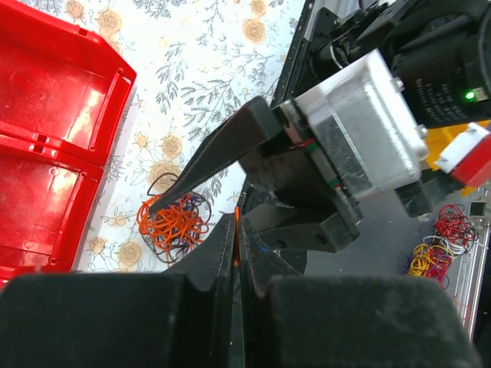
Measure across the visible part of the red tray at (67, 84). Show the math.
True size ~ 11.9 cm
Edges: (32, 141), (73, 24)
Size in pixels = sqrt((73 - 32)**2 + (141 - 24)**2) = 124 px
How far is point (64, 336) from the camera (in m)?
0.030
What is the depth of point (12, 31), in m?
0.305
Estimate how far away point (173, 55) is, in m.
0.404
